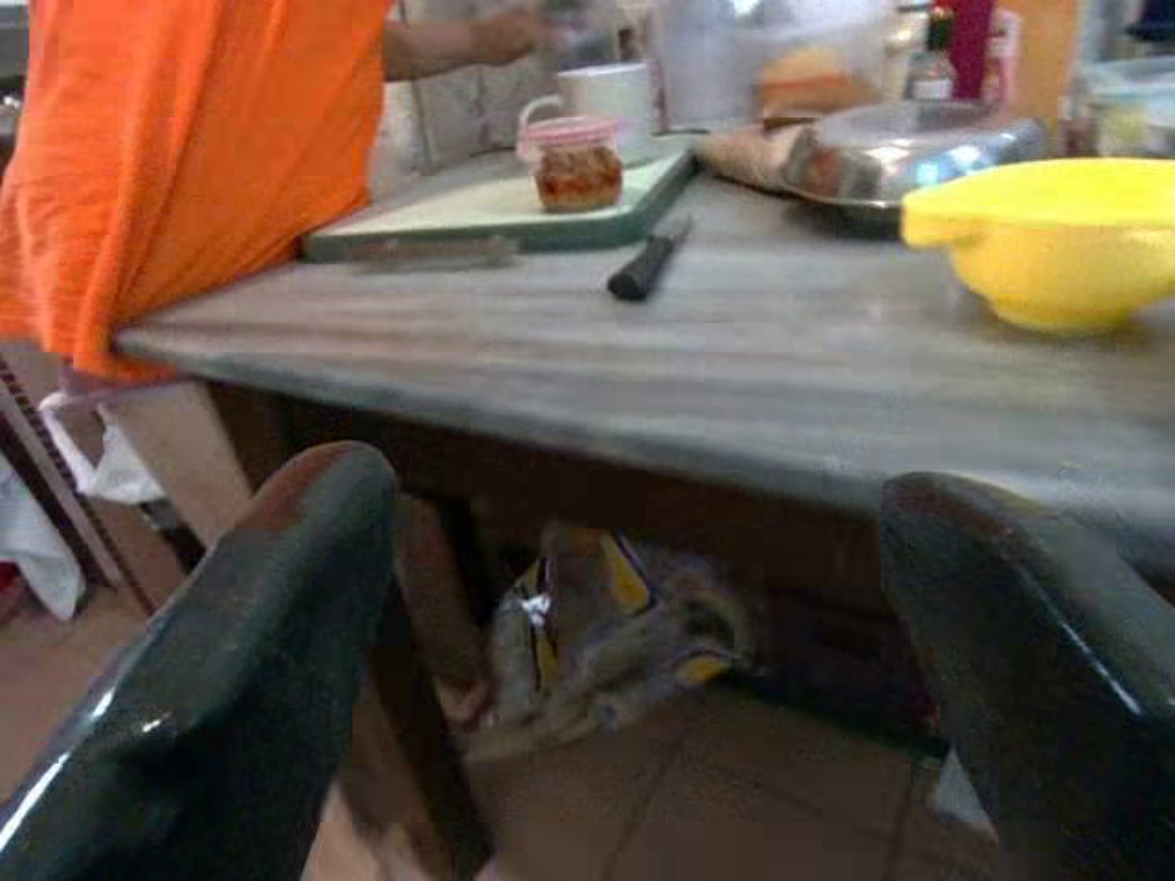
What is the distance between the camera and the yellow bowl, in cm? Answer in JSON.
=> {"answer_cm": 28.3}
Let me know the depth of the jar near (570,151). Give it in cm. Answer in JSON.
=> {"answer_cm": 51.7}
If you measured from the camera, would the orange shirt or the black-handled knife be closer? Answer in JSON.
=> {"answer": "black-handled knife"}
Can I get the width of the jar near (570,151), in cm? Answer in JSON.
=> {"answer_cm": 6.1}
